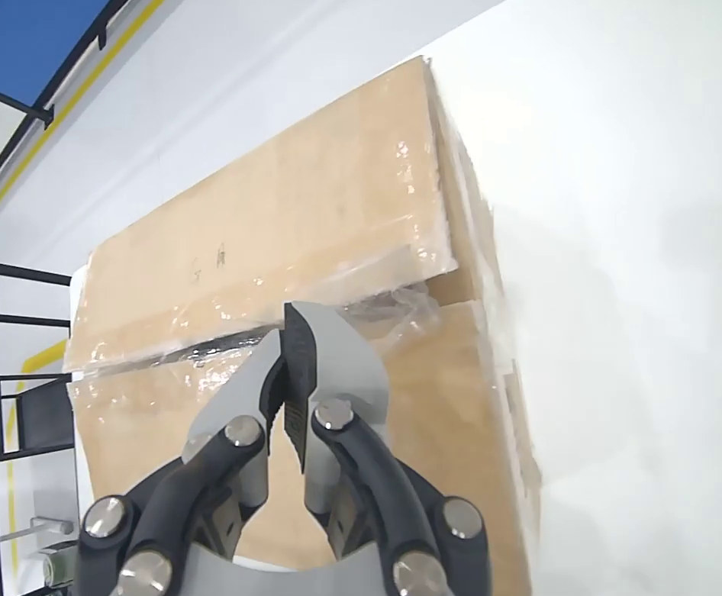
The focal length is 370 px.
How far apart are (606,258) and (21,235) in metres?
3.245

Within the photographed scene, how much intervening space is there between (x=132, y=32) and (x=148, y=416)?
2.531 metres

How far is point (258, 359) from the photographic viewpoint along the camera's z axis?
10.4 cm

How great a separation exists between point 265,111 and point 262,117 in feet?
0.084

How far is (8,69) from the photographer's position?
6.195 ft

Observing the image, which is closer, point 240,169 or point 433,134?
point 433,134

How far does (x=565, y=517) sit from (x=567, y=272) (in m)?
0.170

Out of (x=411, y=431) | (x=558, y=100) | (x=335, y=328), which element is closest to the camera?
(x=335, y=328)

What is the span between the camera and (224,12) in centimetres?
151.2

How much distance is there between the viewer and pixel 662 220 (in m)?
0.269

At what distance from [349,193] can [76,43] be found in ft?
9.208

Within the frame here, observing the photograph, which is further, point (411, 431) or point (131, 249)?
point (131, 249)

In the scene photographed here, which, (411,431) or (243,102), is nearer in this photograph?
(411,431)

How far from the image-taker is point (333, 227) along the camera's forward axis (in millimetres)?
176

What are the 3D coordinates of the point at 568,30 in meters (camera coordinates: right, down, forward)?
(0.163, -0.208, 0.310)

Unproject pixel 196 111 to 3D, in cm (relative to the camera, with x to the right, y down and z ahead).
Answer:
(-70.0, -78.4, 149.7)

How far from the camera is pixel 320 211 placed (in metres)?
0.181

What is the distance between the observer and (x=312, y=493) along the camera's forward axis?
0.084 metres

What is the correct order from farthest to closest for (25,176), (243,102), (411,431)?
(25,176), (243,102), (411,431)

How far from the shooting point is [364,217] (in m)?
0.171

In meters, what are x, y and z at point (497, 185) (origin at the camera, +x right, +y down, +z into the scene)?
(0.108, -0.086, 0.318)

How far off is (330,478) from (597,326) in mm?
259

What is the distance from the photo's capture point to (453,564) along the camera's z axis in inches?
2.54
